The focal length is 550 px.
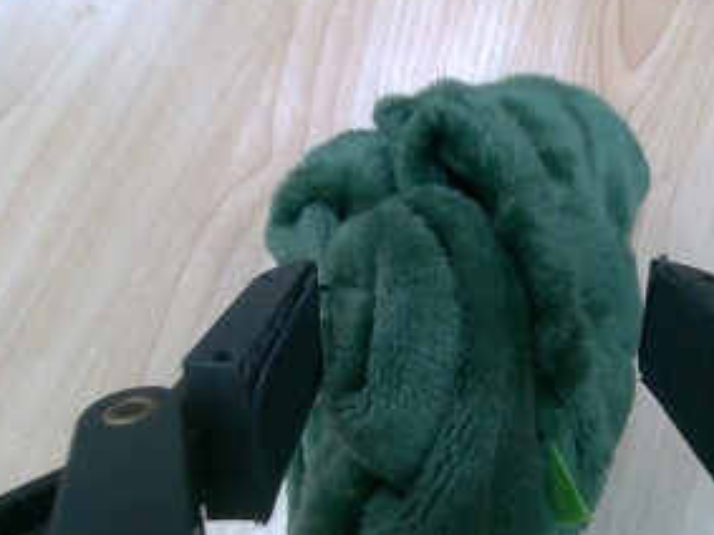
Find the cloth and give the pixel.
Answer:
(462, 331)

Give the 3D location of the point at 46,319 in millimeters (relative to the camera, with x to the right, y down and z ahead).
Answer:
(-109, 18, 209)

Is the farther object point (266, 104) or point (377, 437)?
point (266, 104)

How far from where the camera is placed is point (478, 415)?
0.271 feet

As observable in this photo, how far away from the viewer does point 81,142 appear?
222mm

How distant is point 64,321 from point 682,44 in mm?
250

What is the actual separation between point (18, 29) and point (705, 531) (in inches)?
12.35

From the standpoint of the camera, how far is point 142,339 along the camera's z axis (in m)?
0.202

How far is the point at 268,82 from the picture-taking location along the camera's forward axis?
21.7cm

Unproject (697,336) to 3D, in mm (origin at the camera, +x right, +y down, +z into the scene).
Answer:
(53, 11, 79)

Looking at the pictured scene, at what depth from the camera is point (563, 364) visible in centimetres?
8.6

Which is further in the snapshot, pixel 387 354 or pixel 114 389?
pixel 114 389

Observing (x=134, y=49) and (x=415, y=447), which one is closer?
(x=415, y=447)

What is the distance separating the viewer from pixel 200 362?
2.77 inches

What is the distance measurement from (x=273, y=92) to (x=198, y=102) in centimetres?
2.9

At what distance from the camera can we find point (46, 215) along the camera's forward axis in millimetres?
218

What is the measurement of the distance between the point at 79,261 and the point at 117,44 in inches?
3.49

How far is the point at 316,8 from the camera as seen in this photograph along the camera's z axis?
8.68 inches

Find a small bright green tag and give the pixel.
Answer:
(568, 488)
